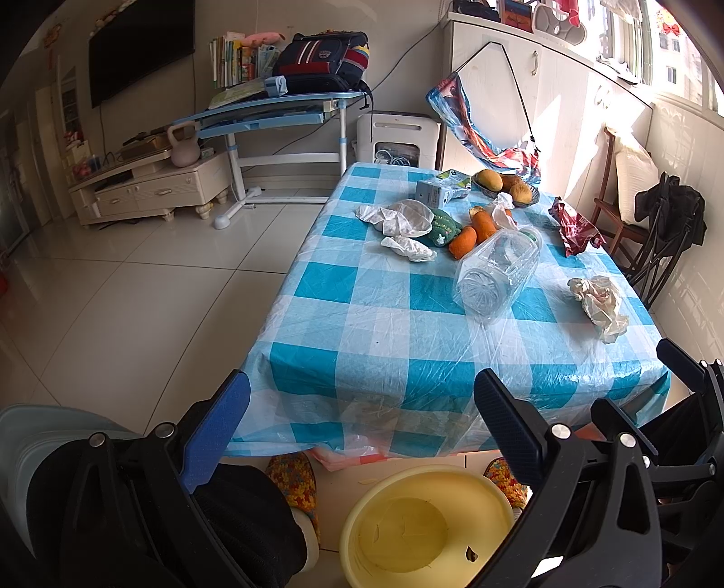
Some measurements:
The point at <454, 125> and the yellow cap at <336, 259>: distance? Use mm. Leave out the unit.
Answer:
yellow cap not found
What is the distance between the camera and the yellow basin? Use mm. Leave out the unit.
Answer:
377
